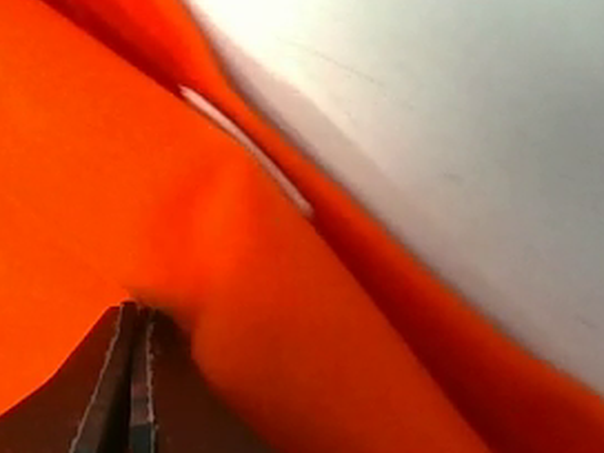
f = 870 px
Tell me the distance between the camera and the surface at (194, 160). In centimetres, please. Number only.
12.3

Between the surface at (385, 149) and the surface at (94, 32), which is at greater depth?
surface at (94, 32)

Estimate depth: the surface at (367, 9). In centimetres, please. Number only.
10.5

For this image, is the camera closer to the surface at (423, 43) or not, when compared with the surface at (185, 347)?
Yep

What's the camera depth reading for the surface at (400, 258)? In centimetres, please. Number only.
11.3

